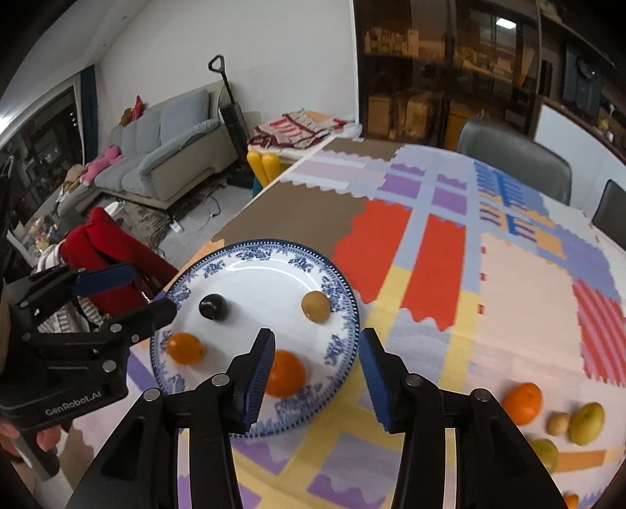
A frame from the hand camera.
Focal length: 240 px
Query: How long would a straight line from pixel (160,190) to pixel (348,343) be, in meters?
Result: approximately 1.733 m
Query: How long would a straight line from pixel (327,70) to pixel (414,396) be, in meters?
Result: approximately 1.646 m
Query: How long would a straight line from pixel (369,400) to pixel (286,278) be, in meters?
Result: approximately 0.149 m
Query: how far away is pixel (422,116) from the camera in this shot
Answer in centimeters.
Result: approximately 93.5 cm
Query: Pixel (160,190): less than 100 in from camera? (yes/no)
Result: yes
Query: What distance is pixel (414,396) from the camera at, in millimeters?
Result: approximately 69 mm
